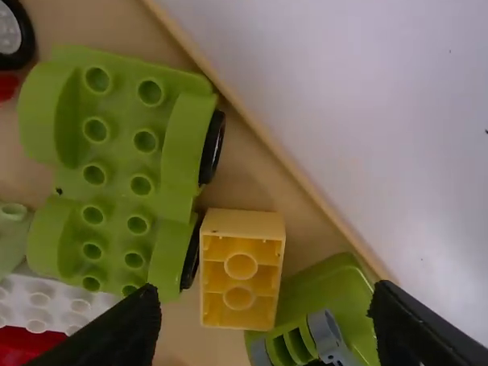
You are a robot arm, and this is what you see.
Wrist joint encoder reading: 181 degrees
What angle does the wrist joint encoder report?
181 degrees

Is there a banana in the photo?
No, there is no banana in the photo.

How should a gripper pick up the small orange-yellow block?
Grip it gently by opposite sides.

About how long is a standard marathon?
A standard marathon is about 42.2 kilometres long.

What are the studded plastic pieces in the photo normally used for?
They are normally used for building toys by snapping them together.

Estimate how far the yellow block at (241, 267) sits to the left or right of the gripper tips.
left: 1.0cm

